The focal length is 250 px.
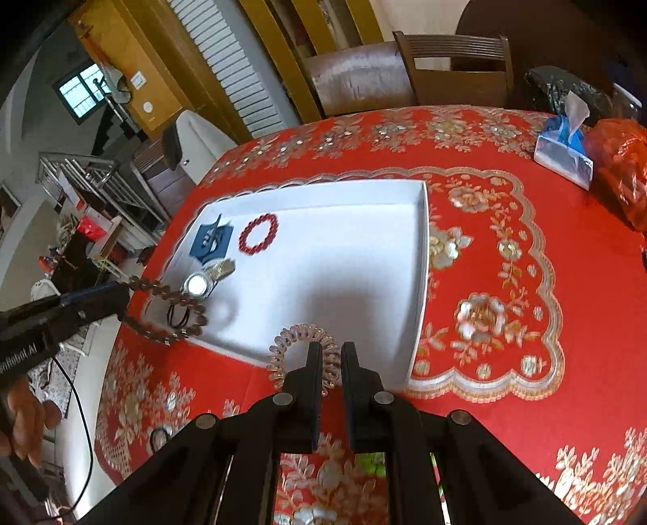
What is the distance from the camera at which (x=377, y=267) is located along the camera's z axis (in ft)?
0.780

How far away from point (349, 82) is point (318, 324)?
900mm

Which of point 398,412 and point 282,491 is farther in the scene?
point 282,491

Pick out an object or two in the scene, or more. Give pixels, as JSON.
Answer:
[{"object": "clear coil hair tie", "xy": [301, 351]}, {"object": "dark bead bracelet", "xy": [174, 308]}]

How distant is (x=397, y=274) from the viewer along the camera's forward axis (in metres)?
0.227

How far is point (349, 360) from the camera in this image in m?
0.103

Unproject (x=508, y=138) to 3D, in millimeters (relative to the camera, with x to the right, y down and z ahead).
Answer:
(305, -248, 278)

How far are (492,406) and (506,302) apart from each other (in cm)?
9.1

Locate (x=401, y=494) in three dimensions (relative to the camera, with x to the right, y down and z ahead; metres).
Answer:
(0.017, 0.048, 0.041)

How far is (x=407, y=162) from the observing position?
31.0cm

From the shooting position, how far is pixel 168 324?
302 millimetres

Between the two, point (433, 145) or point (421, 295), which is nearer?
point (421, 295)

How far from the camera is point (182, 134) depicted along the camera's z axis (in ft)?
2.217

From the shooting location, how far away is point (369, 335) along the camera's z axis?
0.678ft

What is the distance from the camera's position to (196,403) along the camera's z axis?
0.227m

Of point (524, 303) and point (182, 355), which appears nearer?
point (524, 303)

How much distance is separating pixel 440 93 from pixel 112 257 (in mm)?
3478

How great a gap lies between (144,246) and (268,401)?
2.958 m
